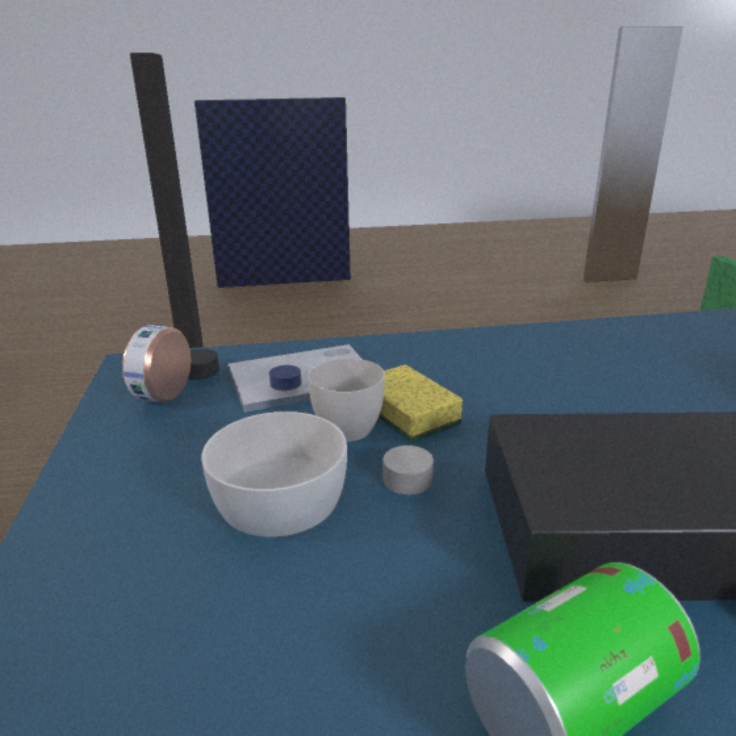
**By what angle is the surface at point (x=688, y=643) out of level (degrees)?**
59

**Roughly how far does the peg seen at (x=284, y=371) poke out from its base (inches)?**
0.6

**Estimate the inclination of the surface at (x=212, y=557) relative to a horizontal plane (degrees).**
0

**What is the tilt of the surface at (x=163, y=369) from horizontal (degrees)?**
90

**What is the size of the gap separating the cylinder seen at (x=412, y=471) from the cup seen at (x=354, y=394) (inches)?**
1.9

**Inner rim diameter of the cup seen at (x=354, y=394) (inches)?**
2.9

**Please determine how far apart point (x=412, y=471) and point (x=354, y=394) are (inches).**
3.7

